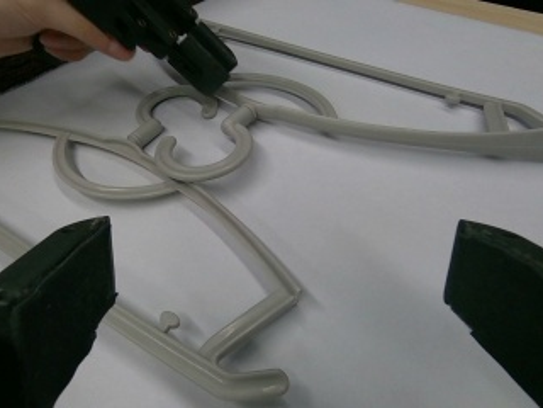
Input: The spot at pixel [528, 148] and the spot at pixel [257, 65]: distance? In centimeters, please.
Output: 21.9
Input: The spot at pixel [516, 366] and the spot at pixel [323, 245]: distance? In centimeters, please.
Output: 13.2
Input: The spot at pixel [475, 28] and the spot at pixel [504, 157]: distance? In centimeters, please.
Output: 18.0
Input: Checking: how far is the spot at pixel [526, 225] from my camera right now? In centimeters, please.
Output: 21.2
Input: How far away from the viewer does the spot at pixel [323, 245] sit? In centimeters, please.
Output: 20.8
